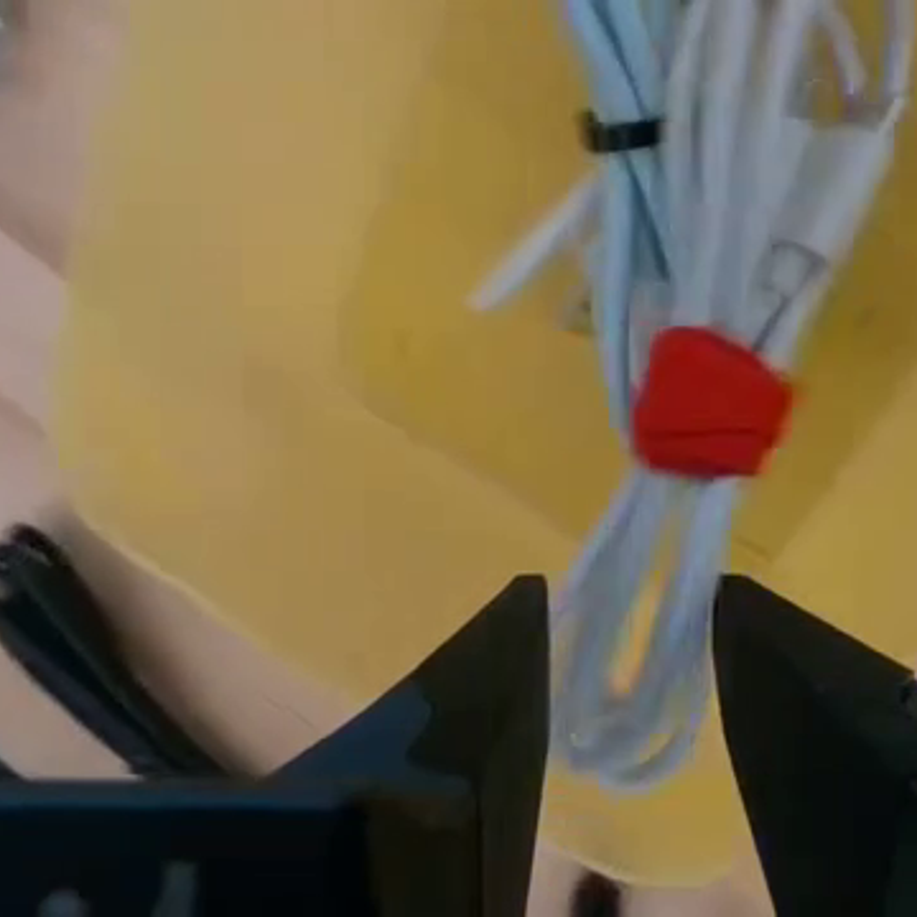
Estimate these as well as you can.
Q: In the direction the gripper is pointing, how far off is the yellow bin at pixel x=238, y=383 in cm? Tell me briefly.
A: Approx. 9.3 cm.
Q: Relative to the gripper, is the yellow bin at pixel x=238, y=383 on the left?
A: yep
